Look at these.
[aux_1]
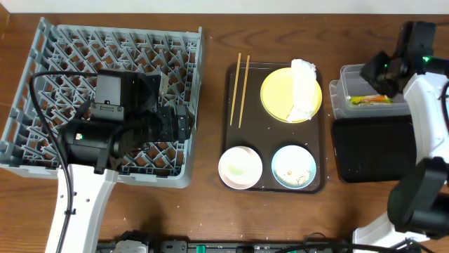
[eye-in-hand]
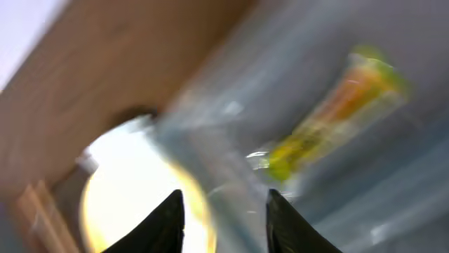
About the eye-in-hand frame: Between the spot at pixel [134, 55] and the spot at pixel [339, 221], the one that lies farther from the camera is the spot at pixel [134, 55].
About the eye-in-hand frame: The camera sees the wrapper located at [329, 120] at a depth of 213mm.
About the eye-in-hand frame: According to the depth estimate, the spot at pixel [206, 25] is 251mm from the camera.
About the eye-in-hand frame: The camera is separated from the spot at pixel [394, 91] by 196mm.
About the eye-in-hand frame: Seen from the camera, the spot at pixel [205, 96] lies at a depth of 256mm.
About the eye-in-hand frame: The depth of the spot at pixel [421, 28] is 187mm.
